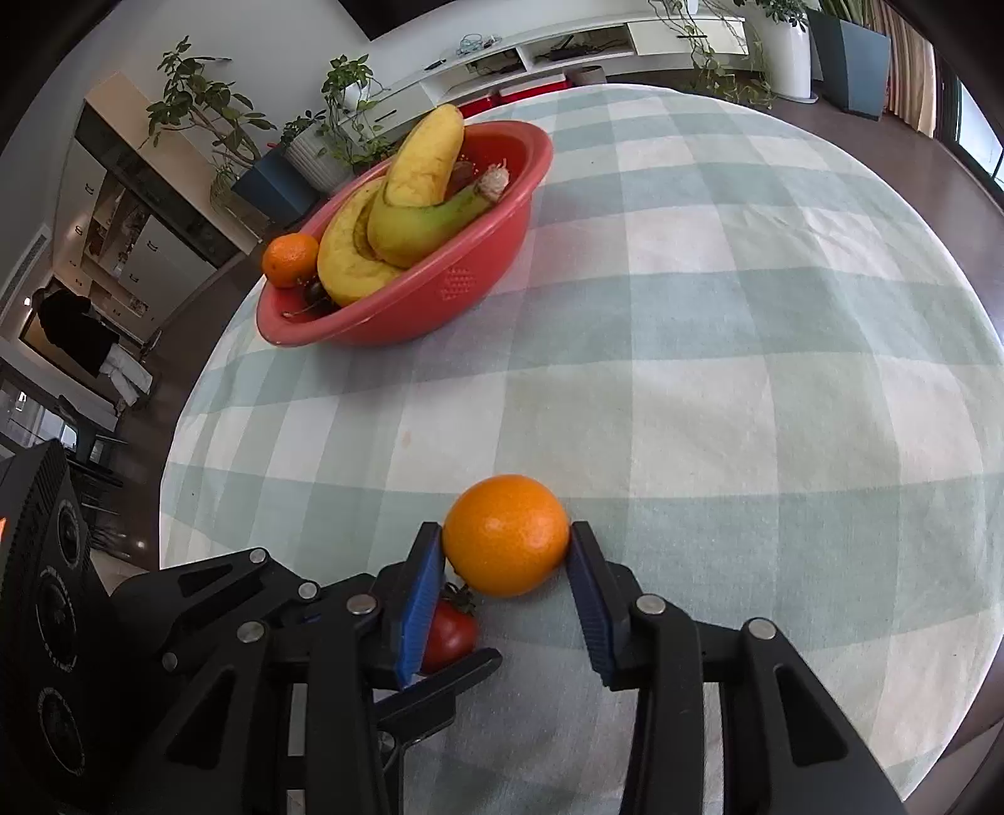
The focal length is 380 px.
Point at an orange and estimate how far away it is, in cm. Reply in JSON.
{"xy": [506, 543], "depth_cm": 10.1}
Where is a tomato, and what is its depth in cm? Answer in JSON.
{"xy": [449, 634], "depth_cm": 10.8}
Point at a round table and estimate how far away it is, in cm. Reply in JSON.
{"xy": [753, 314], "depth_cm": 12.6}
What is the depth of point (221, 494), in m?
0.227
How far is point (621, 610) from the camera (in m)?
0.076
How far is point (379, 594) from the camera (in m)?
0.086
